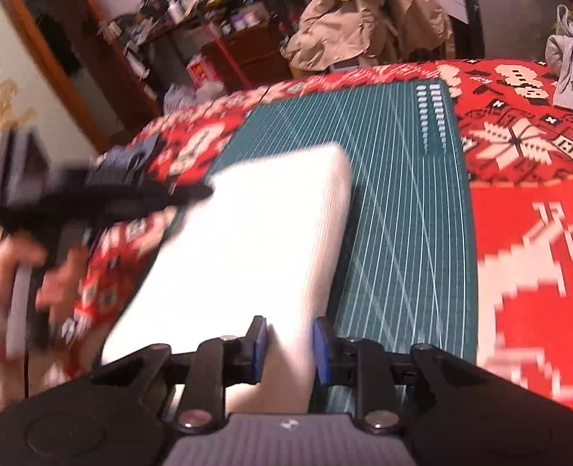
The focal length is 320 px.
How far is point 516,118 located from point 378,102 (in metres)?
0.177

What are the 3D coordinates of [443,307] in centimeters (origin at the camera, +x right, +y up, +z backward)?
(9.5, -4.4, -17.3)

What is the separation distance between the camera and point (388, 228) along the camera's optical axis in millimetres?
230

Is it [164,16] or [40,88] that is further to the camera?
[164,16]

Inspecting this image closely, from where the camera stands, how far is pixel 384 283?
200 mm

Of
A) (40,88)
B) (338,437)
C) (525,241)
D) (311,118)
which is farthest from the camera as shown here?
(40,88)

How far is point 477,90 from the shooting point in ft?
1.047

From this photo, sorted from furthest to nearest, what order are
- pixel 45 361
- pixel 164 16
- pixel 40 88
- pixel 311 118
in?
pixel 164 16
pixel 40 88
pixel 311 118
pixel 45 361

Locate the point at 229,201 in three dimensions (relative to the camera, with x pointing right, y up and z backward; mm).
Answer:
(-41, 23, -226)

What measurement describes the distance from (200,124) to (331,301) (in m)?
0.451

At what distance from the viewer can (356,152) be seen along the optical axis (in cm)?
31.1

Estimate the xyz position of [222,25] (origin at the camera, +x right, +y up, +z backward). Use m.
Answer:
(-0.397, 1.288, -1.645)

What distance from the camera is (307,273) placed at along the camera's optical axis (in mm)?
159

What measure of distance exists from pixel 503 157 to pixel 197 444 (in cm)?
30.6

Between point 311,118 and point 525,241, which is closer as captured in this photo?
point 525,241

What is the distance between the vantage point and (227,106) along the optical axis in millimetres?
556

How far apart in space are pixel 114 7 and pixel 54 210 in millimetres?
2719

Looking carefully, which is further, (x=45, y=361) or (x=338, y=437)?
(x=45, y=361)

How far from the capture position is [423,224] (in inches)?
8.67

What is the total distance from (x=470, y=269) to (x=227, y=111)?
0.489 m

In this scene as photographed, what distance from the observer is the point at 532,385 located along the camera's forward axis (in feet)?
0.390

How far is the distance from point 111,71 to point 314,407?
9.345 ft

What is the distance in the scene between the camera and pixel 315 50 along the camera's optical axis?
3.077ft
